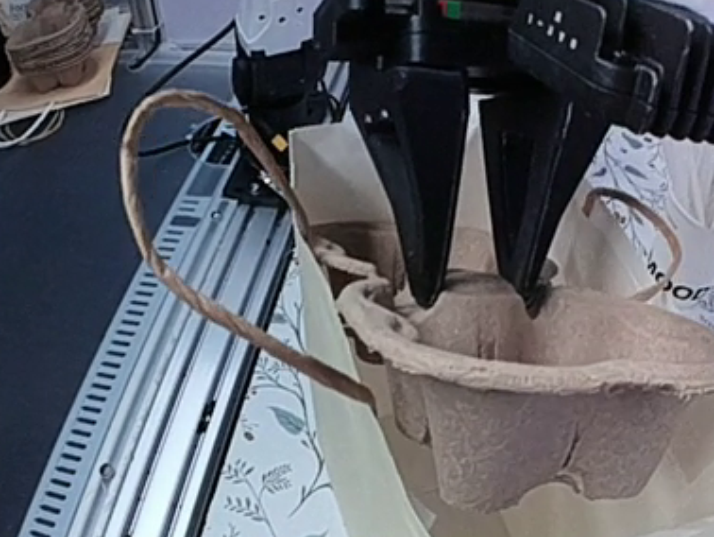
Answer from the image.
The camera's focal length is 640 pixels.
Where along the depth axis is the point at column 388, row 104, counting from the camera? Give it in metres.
0.189 metres.
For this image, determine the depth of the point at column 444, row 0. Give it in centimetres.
17.1 centimetres.
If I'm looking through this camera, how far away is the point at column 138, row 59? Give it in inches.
32.9 inches.
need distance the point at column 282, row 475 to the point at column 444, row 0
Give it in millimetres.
364 millimetres.
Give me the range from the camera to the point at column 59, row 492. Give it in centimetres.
43.1 centimetres.
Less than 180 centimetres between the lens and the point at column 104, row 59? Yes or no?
Yes.
